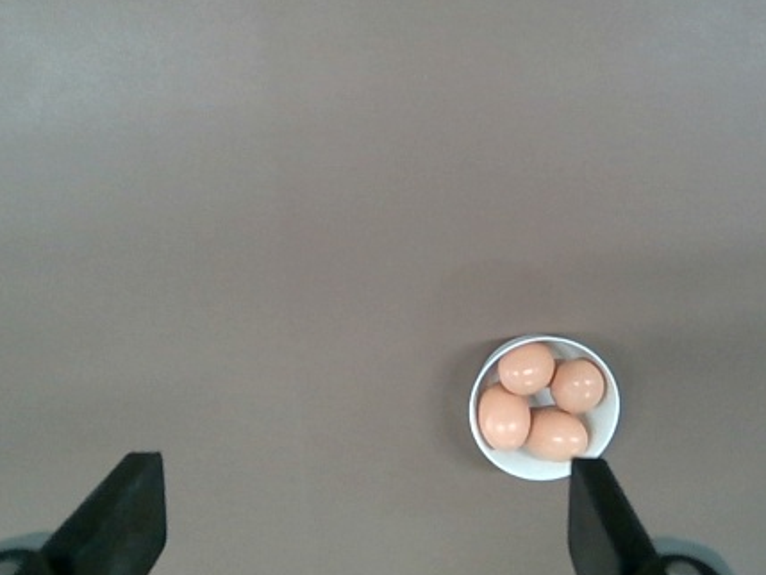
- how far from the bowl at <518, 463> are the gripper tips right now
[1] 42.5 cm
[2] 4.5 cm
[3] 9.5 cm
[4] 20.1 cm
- 1
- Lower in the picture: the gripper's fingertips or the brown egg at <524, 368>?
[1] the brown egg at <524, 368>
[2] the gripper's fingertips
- 2
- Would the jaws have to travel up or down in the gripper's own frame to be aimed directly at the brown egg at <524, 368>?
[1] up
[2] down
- 2
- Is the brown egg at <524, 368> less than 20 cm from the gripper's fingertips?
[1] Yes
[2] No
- 2
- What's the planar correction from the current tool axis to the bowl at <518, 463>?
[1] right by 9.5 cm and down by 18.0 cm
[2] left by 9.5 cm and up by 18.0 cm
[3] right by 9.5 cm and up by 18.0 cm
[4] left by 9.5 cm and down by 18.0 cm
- 1
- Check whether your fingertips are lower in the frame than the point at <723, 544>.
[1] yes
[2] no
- 2
